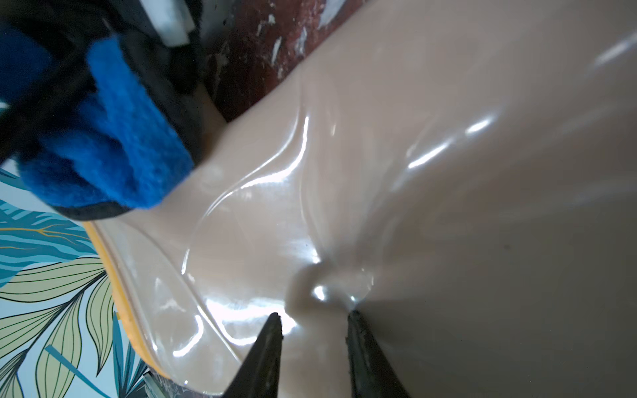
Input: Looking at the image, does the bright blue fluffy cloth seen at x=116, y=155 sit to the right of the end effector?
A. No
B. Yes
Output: A.
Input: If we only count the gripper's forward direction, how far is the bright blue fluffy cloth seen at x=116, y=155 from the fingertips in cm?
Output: 2 cm
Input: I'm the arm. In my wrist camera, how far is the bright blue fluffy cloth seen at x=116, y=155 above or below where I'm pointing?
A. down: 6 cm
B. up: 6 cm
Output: B.
